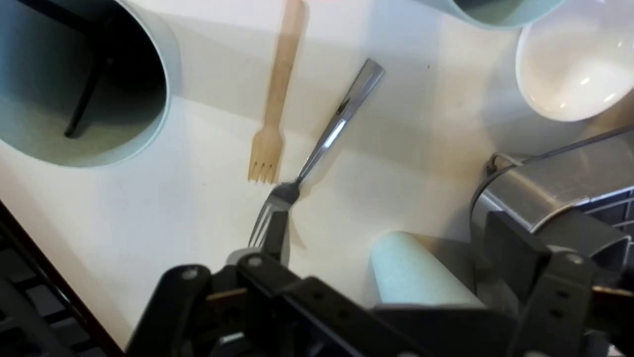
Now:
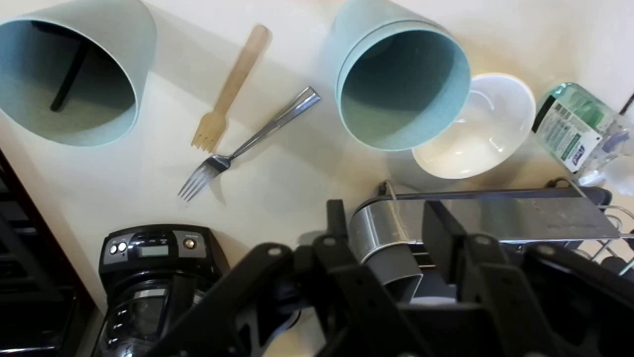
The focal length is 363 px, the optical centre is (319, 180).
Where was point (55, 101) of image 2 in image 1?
[69, 125]
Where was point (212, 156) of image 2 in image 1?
[276, 187]
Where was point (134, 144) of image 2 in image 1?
[184, 199]
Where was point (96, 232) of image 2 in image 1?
hidden
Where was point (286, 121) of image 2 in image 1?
[351, 112]
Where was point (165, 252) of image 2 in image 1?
hidden
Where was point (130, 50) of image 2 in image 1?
[144, 19]
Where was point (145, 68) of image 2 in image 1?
[171, 56]
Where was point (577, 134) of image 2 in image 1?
out of view
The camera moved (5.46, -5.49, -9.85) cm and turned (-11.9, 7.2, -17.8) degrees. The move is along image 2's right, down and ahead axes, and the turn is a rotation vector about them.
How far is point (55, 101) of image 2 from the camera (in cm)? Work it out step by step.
Same point in image 1: (69, 125)
Lens distortion: small
With the camera's turn undone = (69, 125) rotated by (11.9, -7.2, 17.8) degrees = (18, -64)
Shift in y = -64 - 101 = -165 px
Pixels from centre = -64 - 180 = -244 px
Depth = (focal length * move down - pixels from centre * move ahead) / shift = (363 * (-5.49) - (-244) * (-9.85)) / (-165) = (-1992.87 - 2403.4) / (-165) = -4396.27 / (-165) = 26.6 cm
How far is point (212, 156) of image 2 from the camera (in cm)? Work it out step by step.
Same point in image 1: (276, 187)
Lens distortion: small
With the camera's turn undone = (276, 187) rotated by (11.9, -7.2, 17.8) degrees = (240, 90)
Shift in y = 90 - 156 = -66 px
Pixels from centre = 90 - 180 = -90 px
Depth = (focal length * move down - pixels from centre * move ahead) / shift = (363 * (-5.49) - (-90) * (-9.85)) / (-66) = (-1992.87 - 886.5) / (-66) = -2879.37 / (-66) = 43.6 cm
